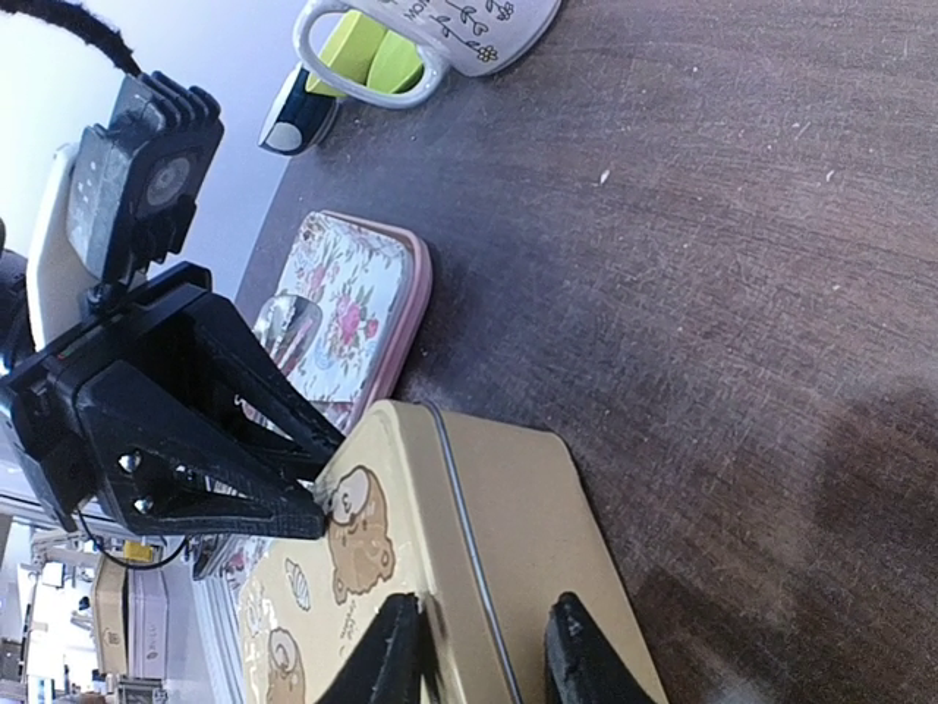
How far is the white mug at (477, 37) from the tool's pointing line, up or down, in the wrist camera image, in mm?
up 144 mm
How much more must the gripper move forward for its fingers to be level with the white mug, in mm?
199 mm
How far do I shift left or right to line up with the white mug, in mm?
left 2 mm
